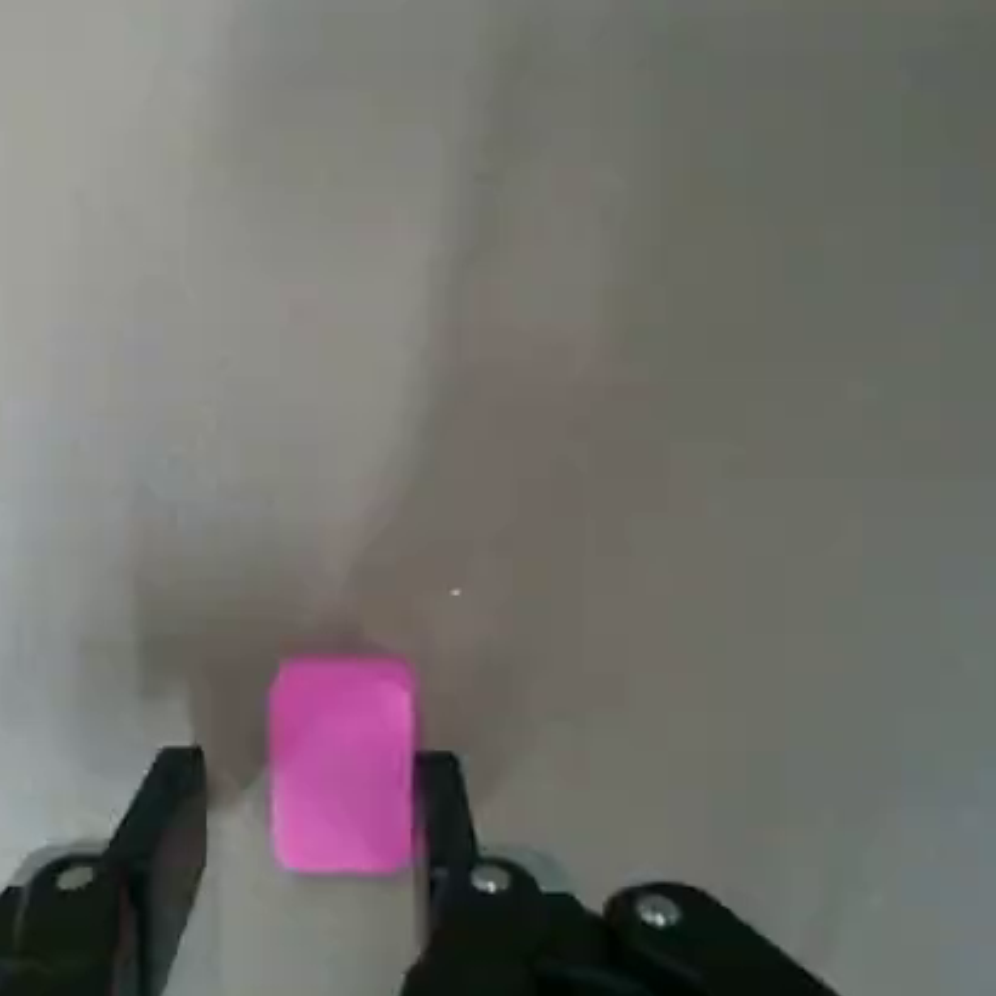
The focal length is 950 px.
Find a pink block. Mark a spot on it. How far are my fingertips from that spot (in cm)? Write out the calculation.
Where the fingertips would meet: pixel (311, 797), depth ≈ 15.6 cm
Pink block: pixel (343, 710), depth ≈ 15.0 cm
Forward = object depth − fingertip depth = 15.0 − 15.6 = -0.6 cm
Right of the fingertips ≈ 0.5 cm
Down from the fingertips ≈ -1.6 cm
Total distance = √(forward² + right² + down²) = √((-0.6)² + 0.5² + (-1.6)²) = 1.8 cm
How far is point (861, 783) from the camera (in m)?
0.159
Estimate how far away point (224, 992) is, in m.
0.172
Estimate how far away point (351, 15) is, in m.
0.144
